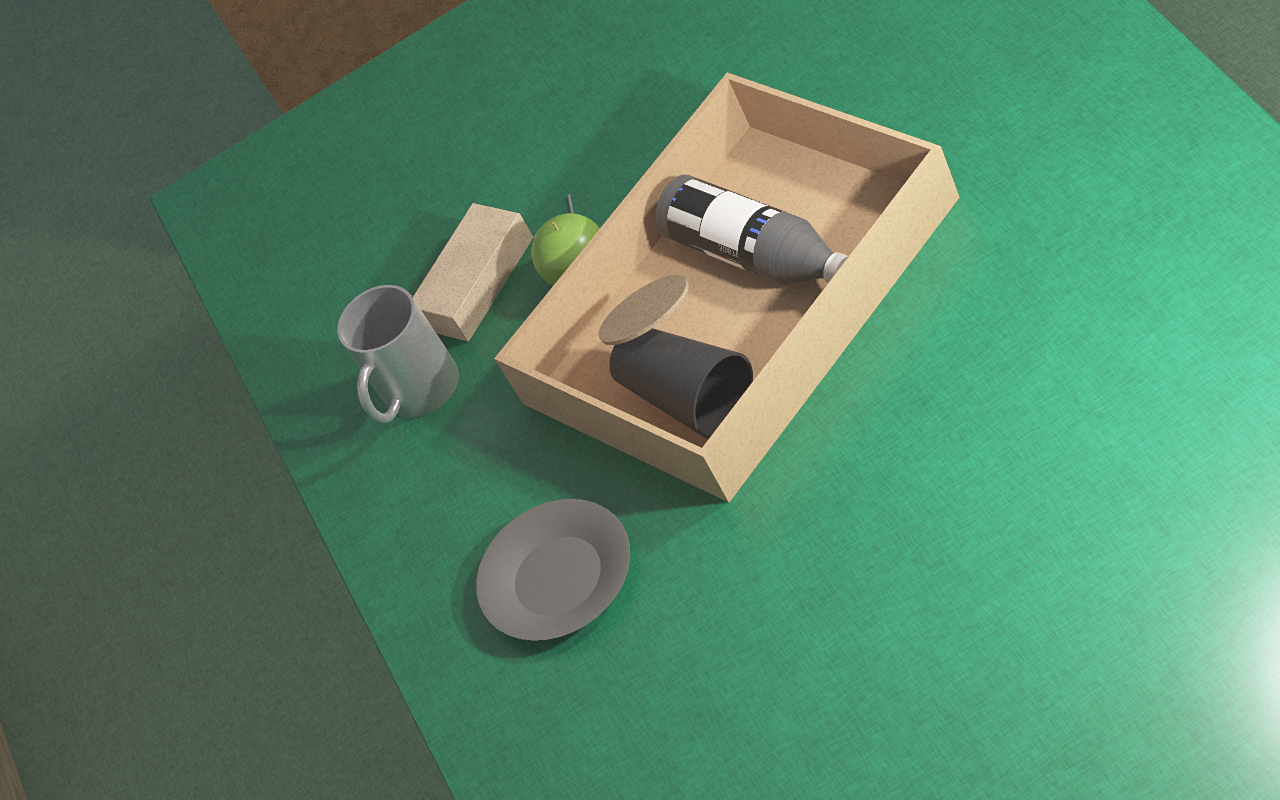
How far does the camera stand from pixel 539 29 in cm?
266.5

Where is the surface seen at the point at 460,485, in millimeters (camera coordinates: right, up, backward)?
(-170, -81, -2326)

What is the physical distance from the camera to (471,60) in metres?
2.673

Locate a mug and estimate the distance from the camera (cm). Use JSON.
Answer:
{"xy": [396, 354], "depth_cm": 232.2}

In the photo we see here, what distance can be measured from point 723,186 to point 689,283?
0.121 m

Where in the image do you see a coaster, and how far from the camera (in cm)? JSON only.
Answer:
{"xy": [643, 309], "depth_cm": 227.5}

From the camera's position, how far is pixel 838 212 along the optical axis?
2.362m

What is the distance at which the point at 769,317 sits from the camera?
231.5 centimetres

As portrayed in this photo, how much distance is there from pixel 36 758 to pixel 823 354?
1.709 meters

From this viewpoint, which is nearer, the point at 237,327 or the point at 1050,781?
the point at 1050,781

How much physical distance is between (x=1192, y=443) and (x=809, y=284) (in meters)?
0.418

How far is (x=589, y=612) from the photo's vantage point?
2.172 metres

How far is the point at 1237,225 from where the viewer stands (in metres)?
2.198

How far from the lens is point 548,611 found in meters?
2.200

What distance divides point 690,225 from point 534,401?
225 mm

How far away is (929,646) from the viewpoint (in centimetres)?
205.2

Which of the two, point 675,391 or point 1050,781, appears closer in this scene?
point 1050,781

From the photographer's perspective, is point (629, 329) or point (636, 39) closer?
point (629, 329)

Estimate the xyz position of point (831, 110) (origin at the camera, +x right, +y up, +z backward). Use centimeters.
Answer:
(18.3, 27.7, -234.3)
